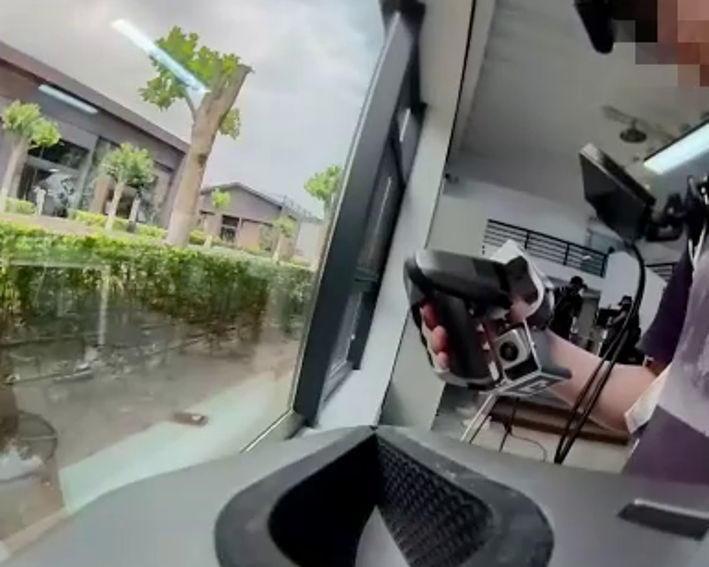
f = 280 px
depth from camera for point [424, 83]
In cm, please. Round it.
173 cm.
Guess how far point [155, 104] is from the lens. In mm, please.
371 mm.
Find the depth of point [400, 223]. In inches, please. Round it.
79 in.
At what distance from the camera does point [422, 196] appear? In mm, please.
1972 mm.
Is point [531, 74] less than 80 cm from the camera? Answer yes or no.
No.
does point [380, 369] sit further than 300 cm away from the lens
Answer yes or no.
No.
